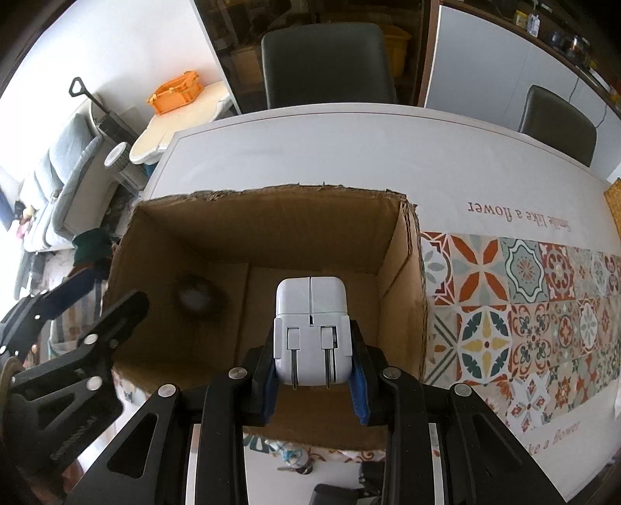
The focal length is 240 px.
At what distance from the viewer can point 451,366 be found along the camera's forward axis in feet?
0.748

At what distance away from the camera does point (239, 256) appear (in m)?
0.261

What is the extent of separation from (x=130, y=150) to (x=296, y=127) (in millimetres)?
1244

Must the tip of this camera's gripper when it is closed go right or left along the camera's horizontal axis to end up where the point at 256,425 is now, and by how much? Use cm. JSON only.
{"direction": "left", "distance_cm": 2.0}

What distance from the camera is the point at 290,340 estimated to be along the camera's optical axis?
87 millimetres

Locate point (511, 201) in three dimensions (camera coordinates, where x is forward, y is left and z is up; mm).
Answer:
(285, -326, 109)

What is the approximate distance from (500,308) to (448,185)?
19.5 centimetres

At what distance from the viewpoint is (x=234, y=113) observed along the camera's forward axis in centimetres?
100.4

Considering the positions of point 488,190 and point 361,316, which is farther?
point 488,190

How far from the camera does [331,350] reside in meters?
0.085

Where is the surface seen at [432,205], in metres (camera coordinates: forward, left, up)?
(0.299, -0.165, 0.086)

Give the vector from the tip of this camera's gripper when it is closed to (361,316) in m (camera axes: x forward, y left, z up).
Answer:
(0.122, -0.049, -0.016)

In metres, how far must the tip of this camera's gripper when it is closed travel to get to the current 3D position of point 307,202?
0.080

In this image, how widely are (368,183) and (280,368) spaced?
0.301 meters

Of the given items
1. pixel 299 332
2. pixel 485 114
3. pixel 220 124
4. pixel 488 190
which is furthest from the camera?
pixel 485 114

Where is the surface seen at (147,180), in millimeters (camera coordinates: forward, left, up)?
(1171, 1052, 549)

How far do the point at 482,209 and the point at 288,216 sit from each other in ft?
0.982

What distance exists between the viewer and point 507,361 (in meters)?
0.214

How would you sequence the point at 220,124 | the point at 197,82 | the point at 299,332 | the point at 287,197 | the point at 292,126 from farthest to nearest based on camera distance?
the point at 197,82
the point at 220,124
the point at 292,126
the point at 287,197
the point at 299,332

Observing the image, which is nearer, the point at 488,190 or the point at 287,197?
the point at 287,197

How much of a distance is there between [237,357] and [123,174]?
146.2cm

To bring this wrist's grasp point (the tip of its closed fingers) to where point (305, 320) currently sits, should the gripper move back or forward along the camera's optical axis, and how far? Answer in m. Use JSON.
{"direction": "back", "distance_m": 0.039}

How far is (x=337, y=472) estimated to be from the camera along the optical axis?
0.202 meters

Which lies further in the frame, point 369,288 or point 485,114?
point 485,114

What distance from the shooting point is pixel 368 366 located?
82 mm

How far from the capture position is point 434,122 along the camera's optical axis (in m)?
0.359

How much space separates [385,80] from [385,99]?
0.066 metres
